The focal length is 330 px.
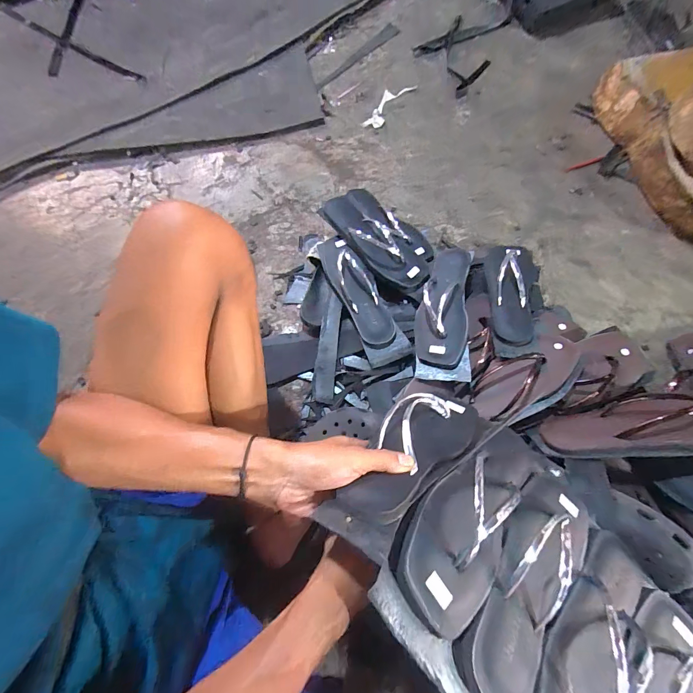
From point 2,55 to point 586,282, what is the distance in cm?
147.0

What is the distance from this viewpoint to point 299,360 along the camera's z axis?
59.8 cm

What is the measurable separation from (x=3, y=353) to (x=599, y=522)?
1.972ft

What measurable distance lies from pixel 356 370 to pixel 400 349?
0.085 metres

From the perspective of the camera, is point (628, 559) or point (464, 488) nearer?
point (464, 488)

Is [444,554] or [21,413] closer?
[21,413]

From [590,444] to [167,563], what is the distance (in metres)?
0.519

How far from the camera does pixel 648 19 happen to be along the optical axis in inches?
31.88

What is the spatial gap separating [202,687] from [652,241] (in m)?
0.944

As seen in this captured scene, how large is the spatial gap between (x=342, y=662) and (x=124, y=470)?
388mm

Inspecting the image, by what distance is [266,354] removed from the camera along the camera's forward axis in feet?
1.962

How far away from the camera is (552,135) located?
75.0 centimetres

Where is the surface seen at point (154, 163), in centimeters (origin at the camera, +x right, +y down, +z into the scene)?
(-43.4, -41.3, 75.6)

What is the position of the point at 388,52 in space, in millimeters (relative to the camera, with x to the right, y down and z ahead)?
(109, -755, 858)

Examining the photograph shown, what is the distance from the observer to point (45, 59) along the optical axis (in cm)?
85.1

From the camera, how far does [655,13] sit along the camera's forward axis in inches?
31.91

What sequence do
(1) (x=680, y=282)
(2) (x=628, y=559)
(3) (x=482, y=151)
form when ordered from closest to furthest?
(2) (x=628, y=559)
(1) (x=680, y=282)
(3) (x=482, y=151)

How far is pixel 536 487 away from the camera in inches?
15.03

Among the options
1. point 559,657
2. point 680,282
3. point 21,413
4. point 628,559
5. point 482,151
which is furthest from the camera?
point 482,151

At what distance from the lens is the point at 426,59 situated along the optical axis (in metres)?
0.848

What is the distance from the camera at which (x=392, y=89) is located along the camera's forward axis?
0.822 m

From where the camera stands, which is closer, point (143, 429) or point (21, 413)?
point (21, 413)

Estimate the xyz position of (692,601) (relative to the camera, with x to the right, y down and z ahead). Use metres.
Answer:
(0.410, 0.302, 0.396)
